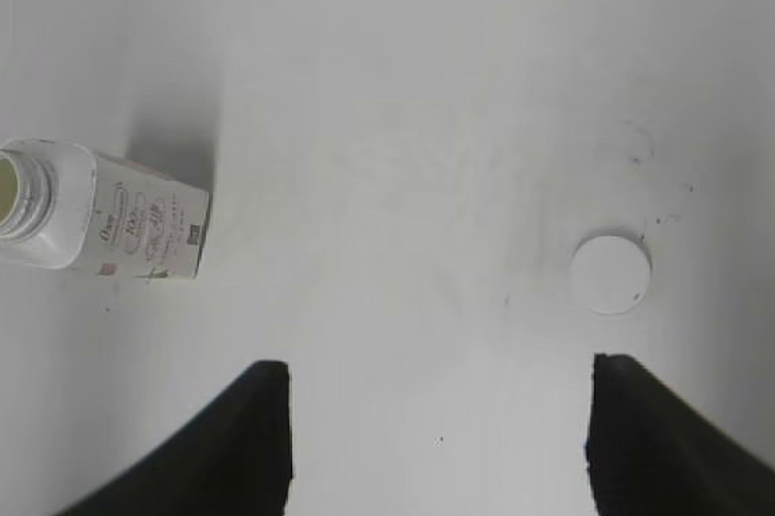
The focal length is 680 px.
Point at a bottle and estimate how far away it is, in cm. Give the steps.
Pixel: (84, 209)
Edge pixels: (90, 273), (107, 156)
Size in the image = √((107 - 90)² + (273 - 156)²) = 118 px
True size ≈ 5.5 cm
Distance from the camera = focal length × true size / size in the image = 680 × 5.5 / 118 = 31.7 cm
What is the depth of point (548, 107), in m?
0.35
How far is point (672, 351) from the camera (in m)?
0.33
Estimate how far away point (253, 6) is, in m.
0.39
